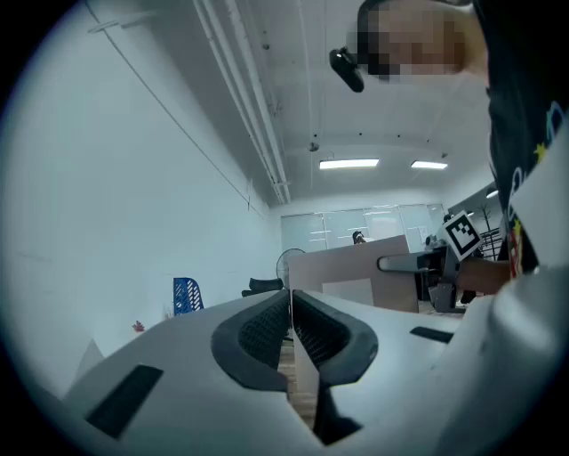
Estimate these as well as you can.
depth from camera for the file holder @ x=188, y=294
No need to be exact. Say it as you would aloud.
Fifty-one centimetres

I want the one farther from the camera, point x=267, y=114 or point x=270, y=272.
Point x=270, y=272

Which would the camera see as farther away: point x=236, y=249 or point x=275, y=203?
Point x=275, y=203

